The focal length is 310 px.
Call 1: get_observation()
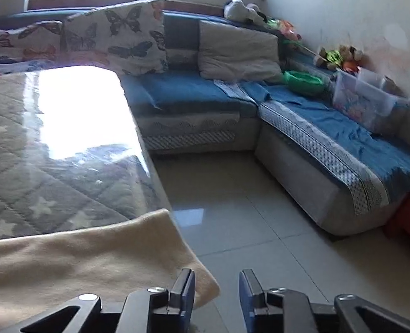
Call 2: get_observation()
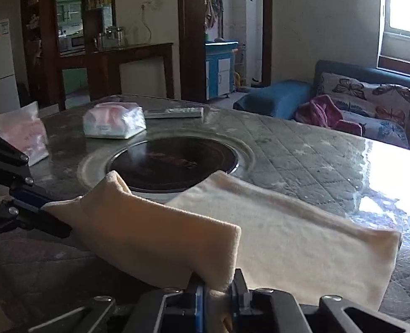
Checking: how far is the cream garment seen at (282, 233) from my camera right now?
0.35 m.
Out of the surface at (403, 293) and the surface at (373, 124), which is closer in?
The surface at (403, 293).
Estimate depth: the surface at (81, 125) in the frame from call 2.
0.77 m.
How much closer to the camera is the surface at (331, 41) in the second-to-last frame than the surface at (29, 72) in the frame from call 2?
1.56 m.
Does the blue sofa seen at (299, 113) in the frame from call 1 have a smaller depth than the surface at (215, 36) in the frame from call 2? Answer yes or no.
Yes.
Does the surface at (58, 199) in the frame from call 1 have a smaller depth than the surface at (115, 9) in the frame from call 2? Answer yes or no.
Yes.
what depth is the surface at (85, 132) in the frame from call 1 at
0.35 m.
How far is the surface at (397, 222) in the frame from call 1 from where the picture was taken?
1.30 m.
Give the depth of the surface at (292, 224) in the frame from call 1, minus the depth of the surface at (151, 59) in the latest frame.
-1.19 m.
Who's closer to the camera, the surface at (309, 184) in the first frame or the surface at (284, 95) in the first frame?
The surface at (309, 184) in the first frame.
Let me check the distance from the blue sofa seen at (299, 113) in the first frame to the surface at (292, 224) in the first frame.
0.57 m.
